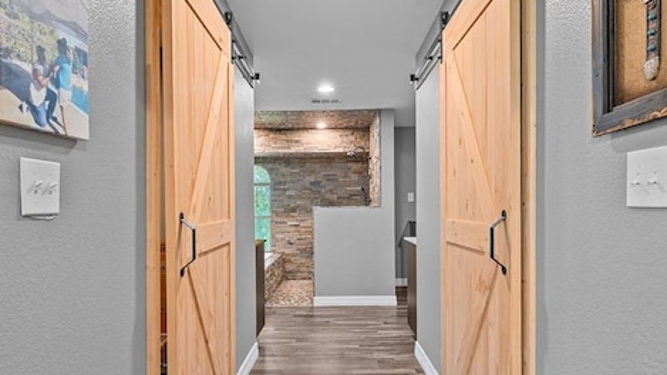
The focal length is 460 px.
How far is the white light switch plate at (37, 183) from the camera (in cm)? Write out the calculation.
Edge pixels: (39, 159), (39, 218)
True span ≈ 12.3 cm
Span in the image = 218 − 159 = 59 px
Depth = focal length × true span ÷ span in the image = 460 × 12.3 ÷ 59 = 95.9 cm
